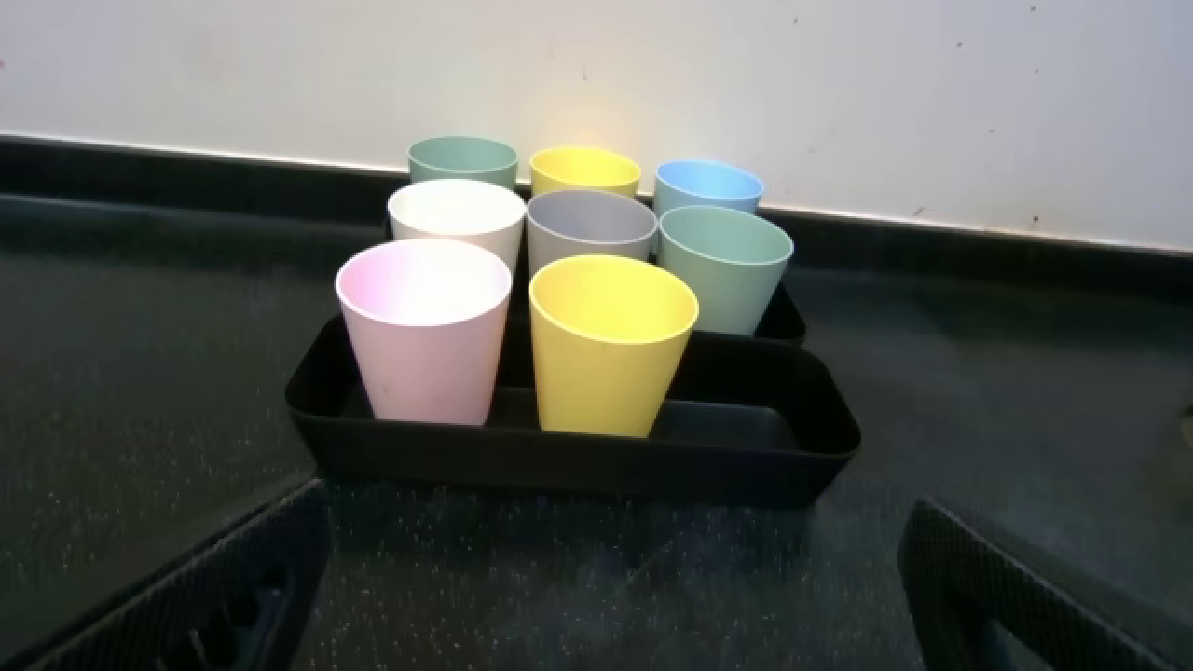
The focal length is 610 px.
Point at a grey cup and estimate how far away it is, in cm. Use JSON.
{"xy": [586, 222], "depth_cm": 37.2}
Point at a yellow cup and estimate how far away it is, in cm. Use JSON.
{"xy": [616, 314], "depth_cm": 31.3}
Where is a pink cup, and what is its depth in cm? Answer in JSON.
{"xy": [420, 287], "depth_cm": 29.9}
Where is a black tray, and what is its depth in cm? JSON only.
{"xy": [759, 420], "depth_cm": 34.7}
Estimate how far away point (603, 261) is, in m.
0.302
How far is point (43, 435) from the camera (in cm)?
28.5
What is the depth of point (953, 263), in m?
0.542
